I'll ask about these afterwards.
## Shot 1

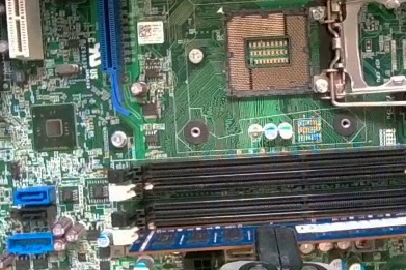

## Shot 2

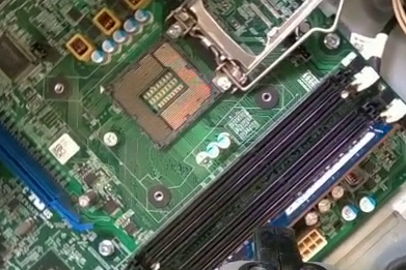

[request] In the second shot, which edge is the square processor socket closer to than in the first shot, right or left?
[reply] Left.
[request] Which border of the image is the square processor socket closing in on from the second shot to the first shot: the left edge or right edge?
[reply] Right edge.
